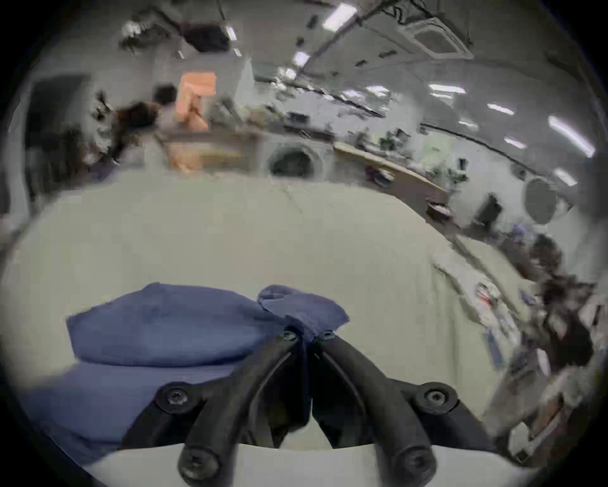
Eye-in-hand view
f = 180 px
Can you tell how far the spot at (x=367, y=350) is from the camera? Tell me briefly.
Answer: That's 10.0 in.
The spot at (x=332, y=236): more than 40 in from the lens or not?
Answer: Nope
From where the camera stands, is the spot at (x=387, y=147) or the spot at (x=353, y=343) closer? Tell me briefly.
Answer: It looks like the spot at (x=353, y=343) is nearer.
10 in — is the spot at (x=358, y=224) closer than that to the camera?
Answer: Nope
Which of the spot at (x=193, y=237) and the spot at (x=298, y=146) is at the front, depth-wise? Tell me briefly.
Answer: The spot at (x=193, y=237) is nearer.
